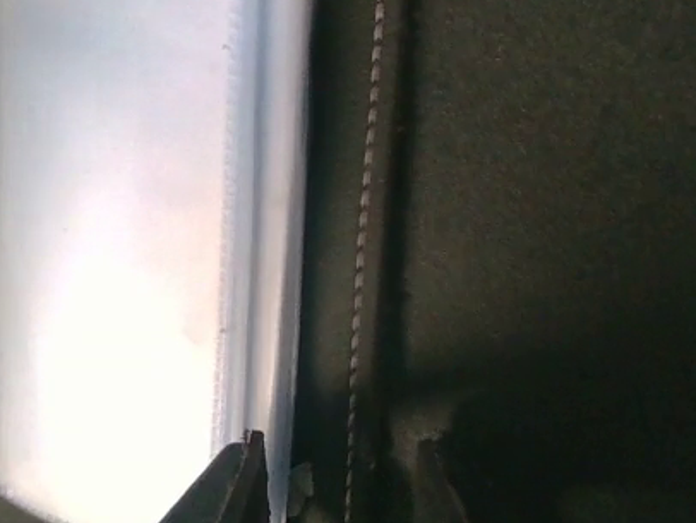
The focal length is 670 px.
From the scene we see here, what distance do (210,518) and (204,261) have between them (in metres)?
0.043

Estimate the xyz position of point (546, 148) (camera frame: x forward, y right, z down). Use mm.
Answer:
(90, 26, -15)

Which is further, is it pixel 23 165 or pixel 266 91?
pixel 23 165

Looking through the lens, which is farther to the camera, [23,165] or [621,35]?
[23,165]

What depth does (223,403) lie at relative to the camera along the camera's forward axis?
0.332 ft

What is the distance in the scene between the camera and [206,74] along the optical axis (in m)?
0.098

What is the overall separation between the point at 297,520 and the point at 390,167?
0.185 ft

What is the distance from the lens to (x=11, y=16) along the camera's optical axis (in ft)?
0.386

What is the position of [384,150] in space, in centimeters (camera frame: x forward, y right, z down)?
(9.8, 0.5, -1.6)

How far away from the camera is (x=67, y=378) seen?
0.382ft

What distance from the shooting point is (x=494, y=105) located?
0.302 ft

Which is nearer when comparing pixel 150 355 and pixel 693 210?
pixel 693 210

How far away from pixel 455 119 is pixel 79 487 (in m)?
0.090

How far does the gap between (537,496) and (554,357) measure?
19 millimetres

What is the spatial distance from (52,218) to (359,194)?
5.6 centimetres

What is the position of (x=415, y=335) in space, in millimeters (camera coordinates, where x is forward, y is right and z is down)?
(98, 10, 11)

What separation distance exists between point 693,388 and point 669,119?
0.033m

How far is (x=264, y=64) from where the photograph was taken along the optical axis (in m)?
0.097

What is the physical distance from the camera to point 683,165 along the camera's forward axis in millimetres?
83

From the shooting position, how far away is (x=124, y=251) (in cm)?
10.8

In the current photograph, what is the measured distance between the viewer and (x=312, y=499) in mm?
105
